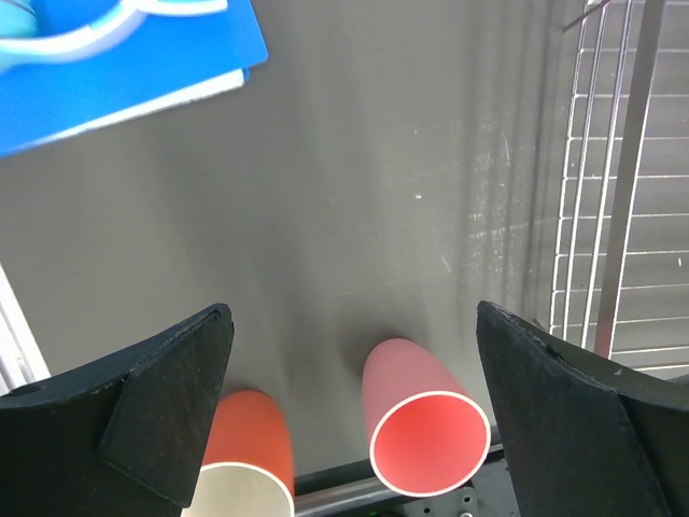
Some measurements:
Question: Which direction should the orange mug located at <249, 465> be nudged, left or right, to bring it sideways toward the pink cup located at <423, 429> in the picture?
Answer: Right.

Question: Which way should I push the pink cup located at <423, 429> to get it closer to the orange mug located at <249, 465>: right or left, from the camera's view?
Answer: Left.

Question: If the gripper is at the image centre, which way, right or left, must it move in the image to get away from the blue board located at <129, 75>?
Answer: Right.

